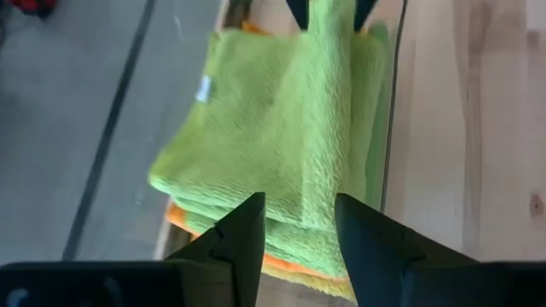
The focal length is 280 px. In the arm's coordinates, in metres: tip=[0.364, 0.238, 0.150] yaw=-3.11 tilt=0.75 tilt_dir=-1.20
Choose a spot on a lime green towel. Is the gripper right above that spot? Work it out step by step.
Lime green towel: pixel (281, 128)
Spot straight below the gripper: (316, 216)
Offset right in the image ≈ -0.026 m
Offset up in the image ≈ 0.066 m
Image right, in the arm's axes = (cos(yaw), sin(yaw)) = (cos(-3.11), sin(-3.11)) = (-1.000, -0.032)
Image up, in the arm's axes = (-sin(yaw), cos(yaw)) = (0.032, -1.000)
Move = offset right × image right + offset up × image up = -0.026 × (-1.000, -0.032) + 0.066 × (0.032, -1.000) = (0.028, -0.065) m
Target = tip + move = (0.364, 0.238) + (0.028, -0.065) = (0.392, 0.173) m
Distance to move = √(0.028² + (-0.065)²) = 0.071 m
Lined up (within 0.02 m)? 0.071 ≥ 0.02, so no
